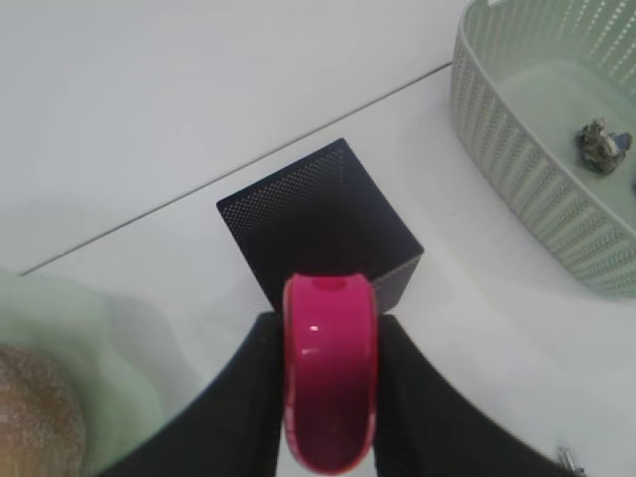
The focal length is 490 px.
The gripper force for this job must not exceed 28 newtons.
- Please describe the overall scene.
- A white surface crossed by a thin dark diagonal line holds a black perforated container near the middle, with pale green containers toward the left and right edges. A rough brown item is visible in the left container, and a small crumpled item rests in the right one. In the foreground, a smooth pink object appears between dark, blurred gripper parts.
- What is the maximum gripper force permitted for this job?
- The maximum permitted gripper force is 28 newtons.
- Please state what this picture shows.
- The picture shows a white surface viewed from above, with several containers and a glossy pink object in front of the dark gripper.
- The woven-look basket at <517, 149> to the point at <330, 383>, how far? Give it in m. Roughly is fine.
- ~0.22 m
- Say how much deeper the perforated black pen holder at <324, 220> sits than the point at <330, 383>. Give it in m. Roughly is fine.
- 0.13 m.
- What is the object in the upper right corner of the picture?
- It is a pale green basket with a ribbed outer surface.
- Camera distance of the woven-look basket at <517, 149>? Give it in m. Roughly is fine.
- Looks like 0.28 m.
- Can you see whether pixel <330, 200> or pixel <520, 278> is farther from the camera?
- Pixel <520, 278> is more distant.
